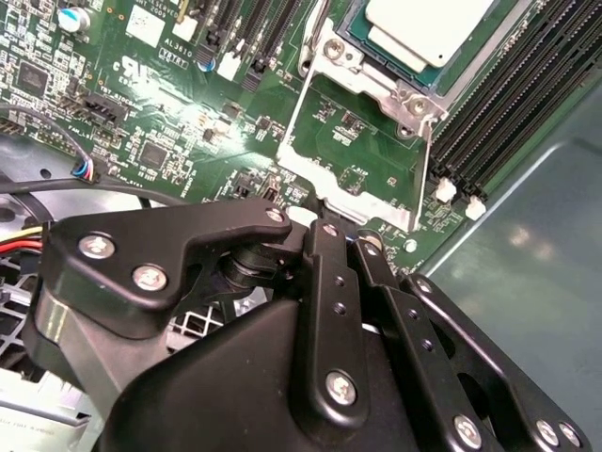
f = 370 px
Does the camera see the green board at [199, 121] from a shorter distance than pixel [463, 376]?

nope

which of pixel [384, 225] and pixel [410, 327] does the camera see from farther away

pixel [384, 225]

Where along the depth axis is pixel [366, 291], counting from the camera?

around 111 mm

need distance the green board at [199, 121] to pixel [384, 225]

around 112 mm

